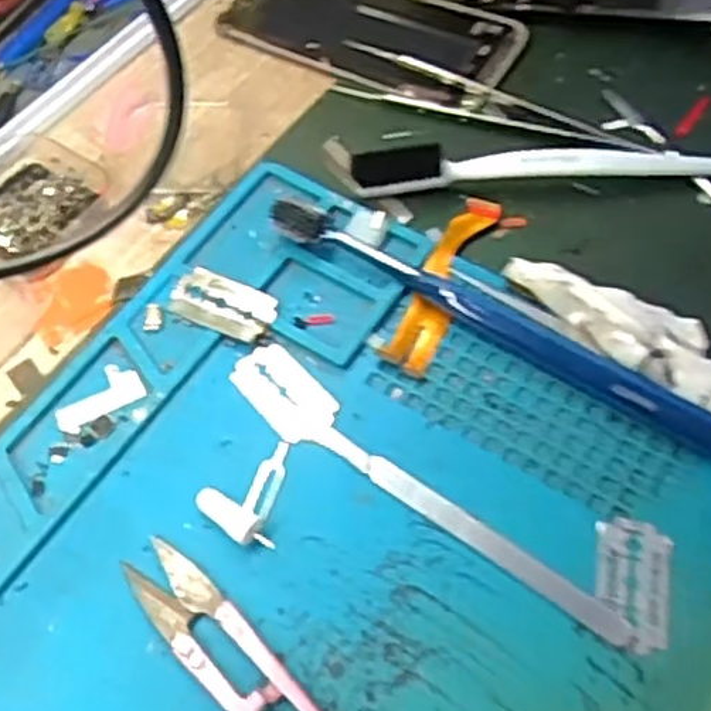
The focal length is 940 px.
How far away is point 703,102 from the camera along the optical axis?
41.7cm

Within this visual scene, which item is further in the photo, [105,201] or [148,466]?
[105,201]

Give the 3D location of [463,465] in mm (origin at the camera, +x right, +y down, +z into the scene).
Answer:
(37, 38, 334)

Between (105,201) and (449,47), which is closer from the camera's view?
(105,201)

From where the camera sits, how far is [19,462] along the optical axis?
0.335m

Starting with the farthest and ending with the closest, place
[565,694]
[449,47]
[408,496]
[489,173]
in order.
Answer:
[449,47]
[489,173]
[408,496]
[565,694]

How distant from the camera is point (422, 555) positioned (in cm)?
31.6

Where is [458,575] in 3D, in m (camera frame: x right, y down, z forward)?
(0.033, 0.071, 0.312)

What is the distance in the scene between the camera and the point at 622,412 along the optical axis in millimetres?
339

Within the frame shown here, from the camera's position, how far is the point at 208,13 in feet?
1.533

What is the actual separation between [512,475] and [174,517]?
11.7 centimetres

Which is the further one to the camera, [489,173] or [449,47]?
[449,47]

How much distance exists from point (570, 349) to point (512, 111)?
13.0 centimetres

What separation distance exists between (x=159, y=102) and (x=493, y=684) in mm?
293

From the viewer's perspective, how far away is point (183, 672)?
0.298 meters

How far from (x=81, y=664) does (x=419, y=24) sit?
1.064 ft

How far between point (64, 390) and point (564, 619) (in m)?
0.194

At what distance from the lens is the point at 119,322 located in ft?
1.191

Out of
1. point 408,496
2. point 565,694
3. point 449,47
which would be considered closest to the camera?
point 565,694

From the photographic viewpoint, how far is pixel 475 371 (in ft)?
1.159

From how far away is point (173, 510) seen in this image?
0.326 meters

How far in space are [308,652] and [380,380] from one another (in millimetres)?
101

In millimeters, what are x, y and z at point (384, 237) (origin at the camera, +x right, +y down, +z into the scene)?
(11, -48, 379)
